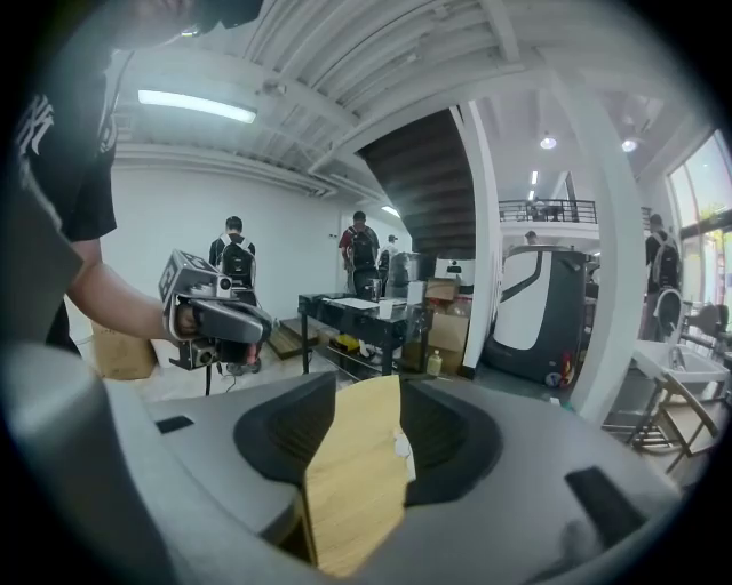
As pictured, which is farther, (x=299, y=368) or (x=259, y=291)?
(x=259, y=291)

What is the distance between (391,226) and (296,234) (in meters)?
2.687

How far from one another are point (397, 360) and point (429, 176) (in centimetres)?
217.3

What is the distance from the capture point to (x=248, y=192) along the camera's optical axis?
2080 mm

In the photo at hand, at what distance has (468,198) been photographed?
74.36 inches

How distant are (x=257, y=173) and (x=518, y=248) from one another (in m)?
3.179

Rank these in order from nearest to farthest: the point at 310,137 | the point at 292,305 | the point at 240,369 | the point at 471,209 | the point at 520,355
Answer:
1. the point at 520,355
2. the point at 240,369
3. the point at 310,137
4. the point at 471,209
5. the point at 292,305

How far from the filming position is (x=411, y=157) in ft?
5.734

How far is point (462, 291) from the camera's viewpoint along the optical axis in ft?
5.622

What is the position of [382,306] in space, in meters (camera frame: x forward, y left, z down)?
(0.821, -0.080, 0.067)

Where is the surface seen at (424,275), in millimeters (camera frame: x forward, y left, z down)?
(2246, -789, -225)

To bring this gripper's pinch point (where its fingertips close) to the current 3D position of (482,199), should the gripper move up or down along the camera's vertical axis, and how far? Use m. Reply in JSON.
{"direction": "up", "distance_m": 0.698}

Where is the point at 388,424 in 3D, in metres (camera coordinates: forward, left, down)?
(0.360, -0.054, 0.319)

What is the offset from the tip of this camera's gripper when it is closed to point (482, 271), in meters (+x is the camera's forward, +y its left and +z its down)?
(0.937, -0.793, -0.198)

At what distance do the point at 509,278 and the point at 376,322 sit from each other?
115.1 centimetres

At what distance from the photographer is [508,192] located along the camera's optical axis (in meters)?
4.001

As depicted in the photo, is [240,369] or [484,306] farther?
[240,369]

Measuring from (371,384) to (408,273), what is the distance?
6.278ft

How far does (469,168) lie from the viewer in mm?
1548

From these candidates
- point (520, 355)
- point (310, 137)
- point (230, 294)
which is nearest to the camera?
point (230, 294)

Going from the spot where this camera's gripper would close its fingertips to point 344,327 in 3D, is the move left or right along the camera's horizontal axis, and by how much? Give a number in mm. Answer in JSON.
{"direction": "left", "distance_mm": 115}

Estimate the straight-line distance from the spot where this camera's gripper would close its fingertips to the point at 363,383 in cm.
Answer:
47.6

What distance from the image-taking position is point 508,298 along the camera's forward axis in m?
1.126

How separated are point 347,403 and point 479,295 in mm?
1087

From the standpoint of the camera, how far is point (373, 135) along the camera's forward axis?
1494mm

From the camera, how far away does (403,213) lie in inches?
102.12

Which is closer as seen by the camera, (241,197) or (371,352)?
(371,352)
